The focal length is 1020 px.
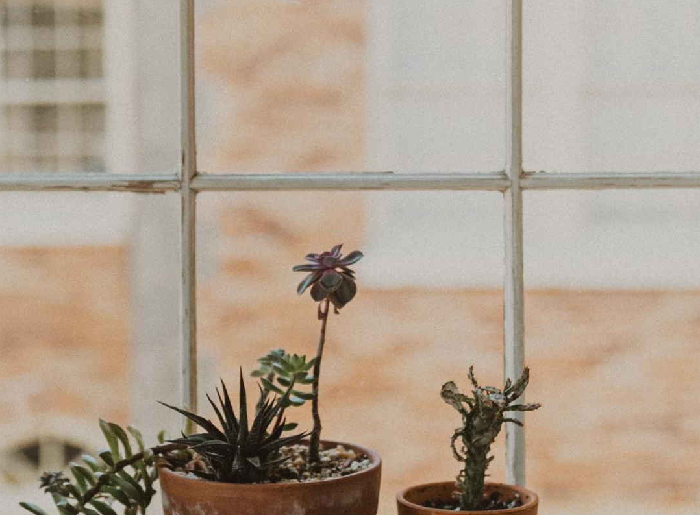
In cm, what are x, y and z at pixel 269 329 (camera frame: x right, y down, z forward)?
(-33, 29, 420)

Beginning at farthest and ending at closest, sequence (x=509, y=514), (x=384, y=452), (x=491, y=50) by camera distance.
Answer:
(x=491, y=50), (x=384, y=452), (x=509, y=514)

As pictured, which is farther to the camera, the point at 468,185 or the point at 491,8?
the point at 491,8

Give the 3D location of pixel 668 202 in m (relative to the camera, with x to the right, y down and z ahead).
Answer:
(1.47, -0.26, 4.72)

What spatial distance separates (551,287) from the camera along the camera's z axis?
438 centimetres

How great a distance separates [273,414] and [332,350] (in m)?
3.07

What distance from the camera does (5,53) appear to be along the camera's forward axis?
458cm

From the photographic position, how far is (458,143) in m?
4.50

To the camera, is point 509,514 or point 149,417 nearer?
point 509,514

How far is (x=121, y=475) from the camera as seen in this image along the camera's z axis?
3.67 feet

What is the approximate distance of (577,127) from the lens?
4.65 m

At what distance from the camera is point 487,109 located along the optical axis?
4.52m

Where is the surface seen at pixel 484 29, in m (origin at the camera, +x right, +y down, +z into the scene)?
(0.60, -1.02, 4.55)

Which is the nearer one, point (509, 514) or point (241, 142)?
point (509, 514)

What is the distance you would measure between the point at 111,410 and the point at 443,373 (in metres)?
1.51

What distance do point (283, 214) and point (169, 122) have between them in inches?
28.6

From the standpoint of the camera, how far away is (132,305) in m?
4.46

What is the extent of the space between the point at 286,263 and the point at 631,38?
1.89m

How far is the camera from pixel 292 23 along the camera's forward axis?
4.46m

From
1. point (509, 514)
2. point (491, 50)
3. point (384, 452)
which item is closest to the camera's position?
point (509, 514)

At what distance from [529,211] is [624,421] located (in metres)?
0.99

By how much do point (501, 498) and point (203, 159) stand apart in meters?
3.85

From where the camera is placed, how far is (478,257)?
435cm
